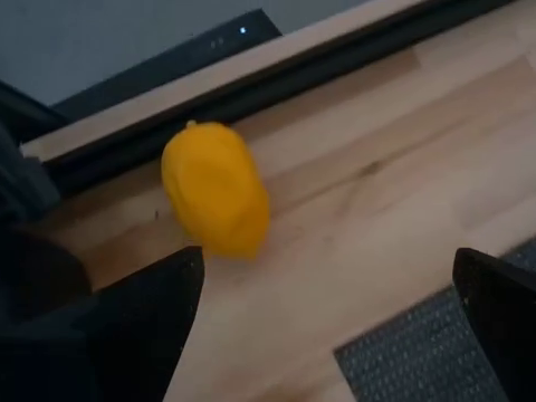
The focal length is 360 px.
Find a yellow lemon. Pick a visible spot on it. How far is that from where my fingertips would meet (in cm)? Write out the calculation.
Where the fingertips would meet: pixel (336, 268), depth ~ 11.0 cm
Yellow lemon: pixel (216, 203), depth ~ 18.5 cm
Forward = object depth - fingertip depth = 18.5 - 11.0 = 7.5 cm
Right of the fingertips ~ -5.4 cm
Down from the fingertips ~ -2.0 cm
Total distance = sqrt(forward**2 + right**2 + down**2) = sqrt(7.5**2 + (-5.4)**2 + (-2.0)**2) = 9.5 cm
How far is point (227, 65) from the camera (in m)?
0.219
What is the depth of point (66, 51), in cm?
80.2
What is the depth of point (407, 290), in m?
0.238
